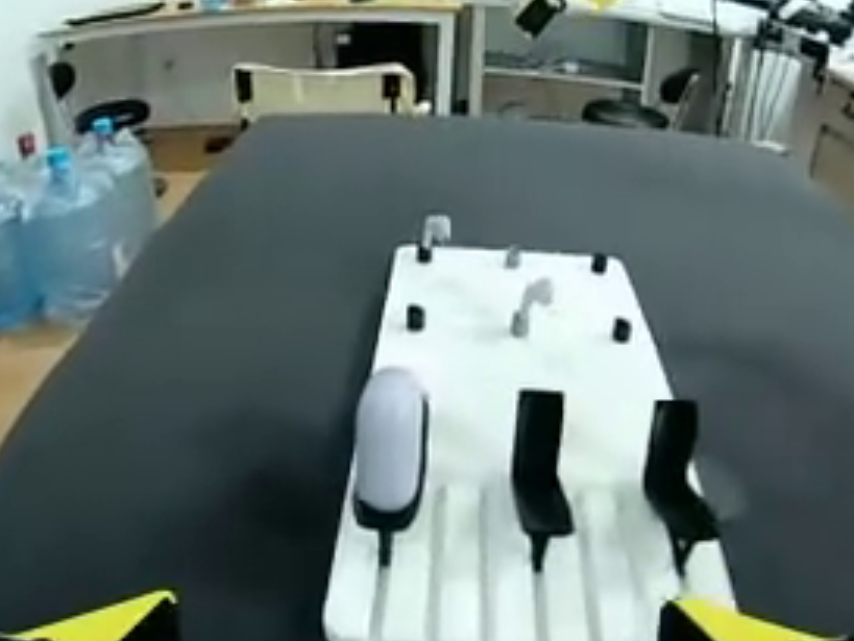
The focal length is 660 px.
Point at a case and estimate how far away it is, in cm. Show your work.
Pixel: (386, 448)
Opposite edges: (389, 367), (389, 533)
Size in pixels = 533 - 367 = 166 px
Physical size ≈ 6.1 cm
Depth = focal length * physical size / size in pixels = 660 * 6.1 / 166 = 24.3 cm
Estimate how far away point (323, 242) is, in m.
0.485
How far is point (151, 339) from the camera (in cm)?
38.2
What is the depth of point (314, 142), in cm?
67.3
